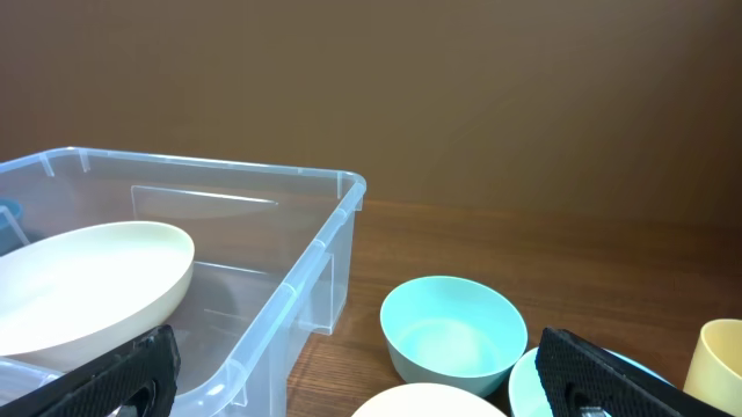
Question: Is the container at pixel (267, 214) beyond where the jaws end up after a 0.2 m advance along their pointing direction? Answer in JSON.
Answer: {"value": true}

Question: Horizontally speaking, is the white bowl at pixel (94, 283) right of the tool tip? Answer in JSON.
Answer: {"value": false}

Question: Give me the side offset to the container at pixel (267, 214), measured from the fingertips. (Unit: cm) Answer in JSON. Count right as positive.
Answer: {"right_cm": -11.1}

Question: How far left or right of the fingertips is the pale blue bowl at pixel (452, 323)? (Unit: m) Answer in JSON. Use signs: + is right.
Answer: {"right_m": 0.081}

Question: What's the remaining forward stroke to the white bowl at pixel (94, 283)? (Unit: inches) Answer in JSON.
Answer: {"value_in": 9.5}

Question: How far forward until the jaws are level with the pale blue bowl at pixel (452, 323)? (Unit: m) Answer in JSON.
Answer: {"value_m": 0.213}

